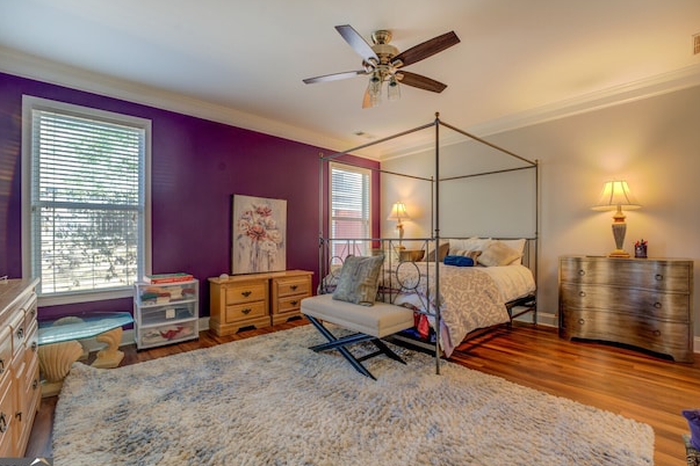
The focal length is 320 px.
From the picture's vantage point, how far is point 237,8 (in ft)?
6.99

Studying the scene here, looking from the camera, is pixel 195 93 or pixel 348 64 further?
pixel 195 93

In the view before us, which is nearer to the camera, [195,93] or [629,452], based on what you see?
[629,452]

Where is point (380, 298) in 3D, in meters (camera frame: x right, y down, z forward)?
(0.27, 0.60, 2.91)

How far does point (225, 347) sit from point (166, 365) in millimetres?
540

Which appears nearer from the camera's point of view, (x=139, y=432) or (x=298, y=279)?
(x=139, y=432)

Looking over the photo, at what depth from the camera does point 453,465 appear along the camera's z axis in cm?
147

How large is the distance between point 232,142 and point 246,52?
59.9 inches

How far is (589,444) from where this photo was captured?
1.61 m

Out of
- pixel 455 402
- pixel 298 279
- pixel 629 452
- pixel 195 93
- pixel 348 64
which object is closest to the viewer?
pixel 629 452

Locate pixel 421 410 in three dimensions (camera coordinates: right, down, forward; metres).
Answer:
(0.43, 1.07, 1.92)

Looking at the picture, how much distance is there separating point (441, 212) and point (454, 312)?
8.33 ft

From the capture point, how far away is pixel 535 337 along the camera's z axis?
11.0ft

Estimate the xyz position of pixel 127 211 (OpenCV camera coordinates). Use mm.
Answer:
(-2261, -218, 3262)

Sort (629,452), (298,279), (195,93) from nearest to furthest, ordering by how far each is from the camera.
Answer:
(629,452), (195,93), (298,279)

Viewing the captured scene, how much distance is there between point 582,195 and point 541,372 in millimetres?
2159

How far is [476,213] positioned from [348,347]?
8.66 feet

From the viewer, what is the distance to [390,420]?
183 centimetres

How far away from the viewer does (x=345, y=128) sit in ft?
14.9

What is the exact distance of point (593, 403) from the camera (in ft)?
6.64

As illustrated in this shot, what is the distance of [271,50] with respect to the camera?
2612mm

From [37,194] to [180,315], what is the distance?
1623mm

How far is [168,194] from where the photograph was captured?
348 centimetres
